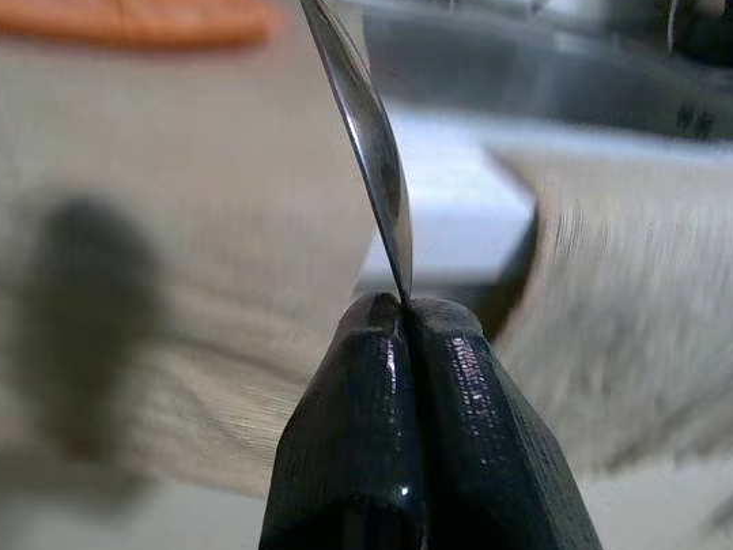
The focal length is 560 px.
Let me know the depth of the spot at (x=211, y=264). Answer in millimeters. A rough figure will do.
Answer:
That's 168 mm.
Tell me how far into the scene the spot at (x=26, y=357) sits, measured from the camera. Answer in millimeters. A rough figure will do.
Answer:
The camera is 160 mm from the spot at (x=26, y=357).
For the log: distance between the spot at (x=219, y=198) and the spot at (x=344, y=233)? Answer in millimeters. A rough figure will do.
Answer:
roughly 43 mm
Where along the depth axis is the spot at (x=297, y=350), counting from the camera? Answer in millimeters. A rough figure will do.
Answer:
About 179 mm from the camera.
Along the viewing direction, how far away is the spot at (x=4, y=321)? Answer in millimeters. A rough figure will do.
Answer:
Somewhere near 156 mm.
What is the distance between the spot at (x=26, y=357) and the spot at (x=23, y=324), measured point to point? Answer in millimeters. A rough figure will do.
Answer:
Best guess: 10 mm.
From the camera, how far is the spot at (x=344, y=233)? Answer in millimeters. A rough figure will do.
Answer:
The camera is 188 mm from the spot at (x=344, y=233).
